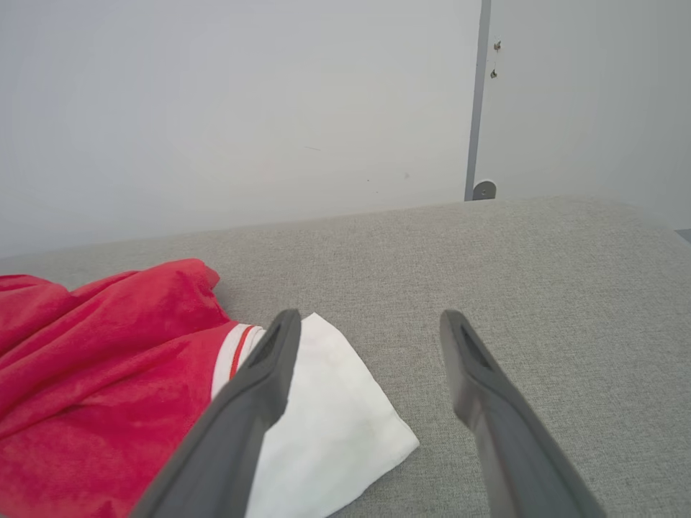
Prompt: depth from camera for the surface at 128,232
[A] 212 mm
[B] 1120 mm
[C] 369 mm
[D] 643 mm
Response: D

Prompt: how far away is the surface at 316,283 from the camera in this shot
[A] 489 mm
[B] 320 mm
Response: B

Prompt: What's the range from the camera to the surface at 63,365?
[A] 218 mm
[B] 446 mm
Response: A

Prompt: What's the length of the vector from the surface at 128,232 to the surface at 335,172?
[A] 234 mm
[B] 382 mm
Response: B

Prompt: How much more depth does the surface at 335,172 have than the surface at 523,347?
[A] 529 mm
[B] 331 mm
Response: B

